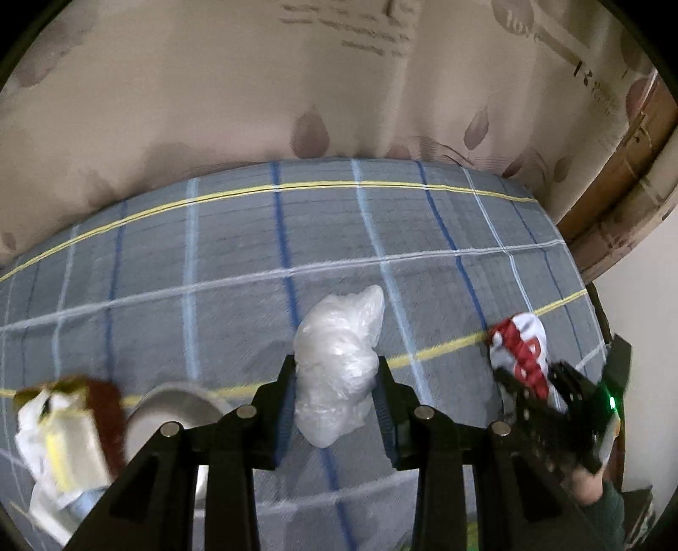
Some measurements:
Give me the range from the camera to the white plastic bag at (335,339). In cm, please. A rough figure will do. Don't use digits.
Twelve centimetres
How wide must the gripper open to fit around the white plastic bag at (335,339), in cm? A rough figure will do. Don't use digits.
Four centimetres
